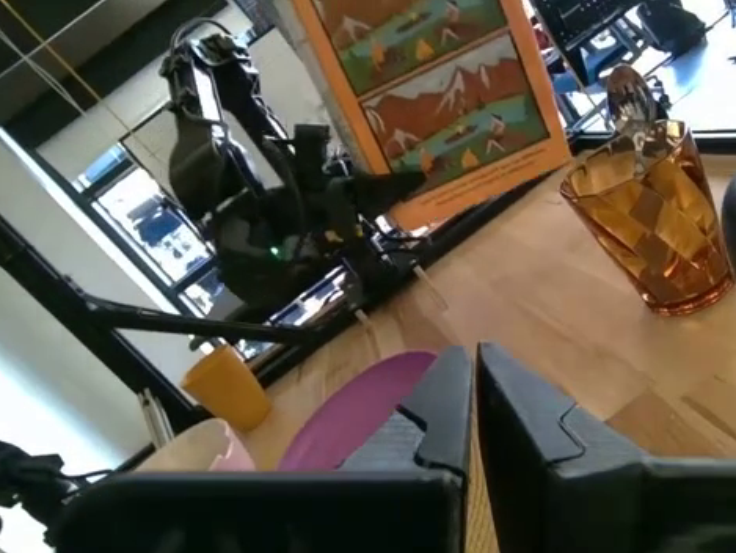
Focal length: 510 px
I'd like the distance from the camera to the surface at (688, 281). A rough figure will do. about 32 centimeters
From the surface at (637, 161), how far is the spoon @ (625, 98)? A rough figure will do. about 4 centimeters
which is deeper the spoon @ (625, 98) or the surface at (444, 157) the surface at (444, 157)
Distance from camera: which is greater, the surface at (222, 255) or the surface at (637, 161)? the surface at (222, 255)
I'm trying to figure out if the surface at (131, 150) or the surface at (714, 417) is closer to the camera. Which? the surface at (714, 417)
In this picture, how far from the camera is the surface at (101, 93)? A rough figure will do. about 341 centimeters
